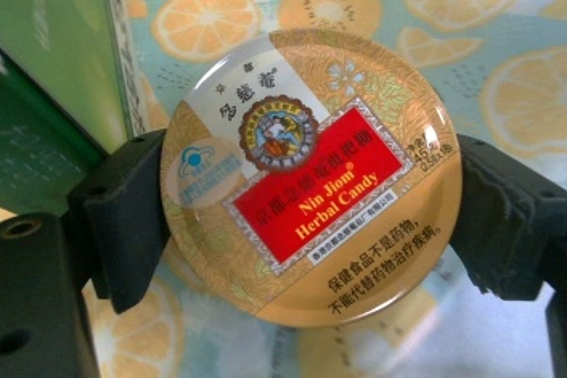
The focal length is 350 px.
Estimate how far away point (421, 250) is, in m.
0.082
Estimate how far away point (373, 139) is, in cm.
8.4
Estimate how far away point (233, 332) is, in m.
0.114
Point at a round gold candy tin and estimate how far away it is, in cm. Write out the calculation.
Pixel: (310, 161)
Endpoints: (161, 177), (460, 177)
Size in the image = 460 - 161 = 299 px
True size ~ 7.2 cm
Depth = focal length * true size / size in the image = 350 * 7.2 / 299 = 8.4 cm
